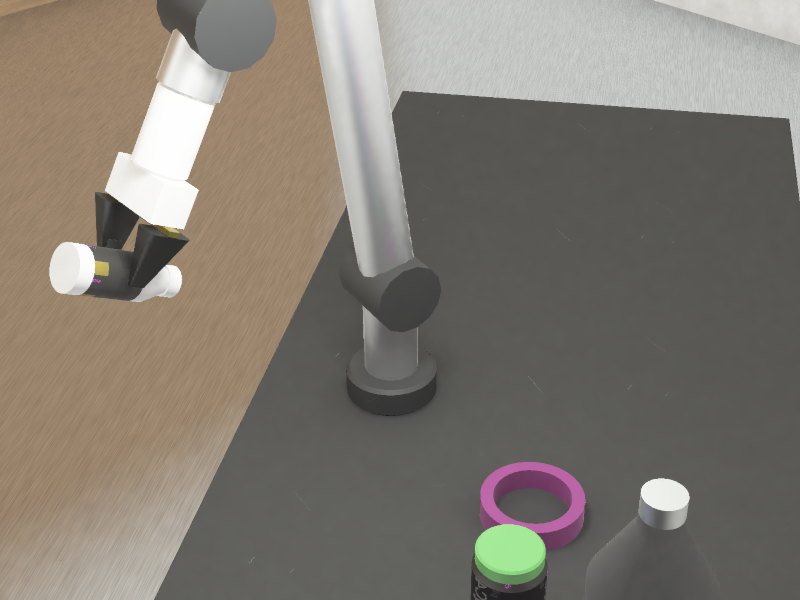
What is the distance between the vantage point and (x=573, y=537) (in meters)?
1.19

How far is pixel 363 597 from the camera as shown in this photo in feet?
3.72

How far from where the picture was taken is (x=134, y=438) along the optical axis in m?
2.32

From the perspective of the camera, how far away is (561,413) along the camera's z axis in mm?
1351

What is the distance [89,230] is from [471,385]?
1.79 m

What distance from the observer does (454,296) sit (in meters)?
1.55

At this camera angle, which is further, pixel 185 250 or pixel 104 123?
pixel 104 123

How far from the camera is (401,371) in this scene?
134.2 cm

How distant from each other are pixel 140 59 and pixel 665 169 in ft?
7.87

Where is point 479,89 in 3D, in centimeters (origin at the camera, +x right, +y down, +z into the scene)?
(22.9, -60.7, 361.5)

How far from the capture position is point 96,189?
123.45 inches

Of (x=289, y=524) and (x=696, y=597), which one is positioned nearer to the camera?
(x=696, y=597)

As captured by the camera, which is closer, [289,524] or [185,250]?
[289,524]

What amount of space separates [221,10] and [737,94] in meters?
2.78

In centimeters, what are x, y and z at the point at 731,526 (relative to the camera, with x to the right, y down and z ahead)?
(31.8, 21.7, 120.3)

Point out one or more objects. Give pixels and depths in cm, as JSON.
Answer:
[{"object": "bottle", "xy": [105, 274], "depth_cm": 109.2}]

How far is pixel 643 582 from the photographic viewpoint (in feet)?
2.60

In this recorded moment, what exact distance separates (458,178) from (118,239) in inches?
29.69
